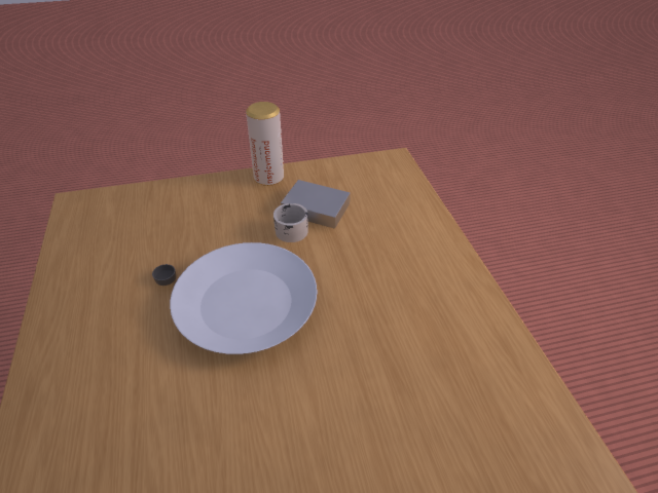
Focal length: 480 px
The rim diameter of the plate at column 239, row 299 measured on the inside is 187 millimeters.
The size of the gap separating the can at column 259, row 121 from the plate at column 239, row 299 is 165 millimeters.
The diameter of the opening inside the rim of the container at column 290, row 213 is 44 millimeters.
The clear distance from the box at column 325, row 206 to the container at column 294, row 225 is 5 millimeters.
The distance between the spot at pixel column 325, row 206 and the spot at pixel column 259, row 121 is 166 millimeters.
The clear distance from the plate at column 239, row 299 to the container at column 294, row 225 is 34 millimeters.
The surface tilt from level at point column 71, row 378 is 0°.
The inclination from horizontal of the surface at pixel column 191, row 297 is 29°.
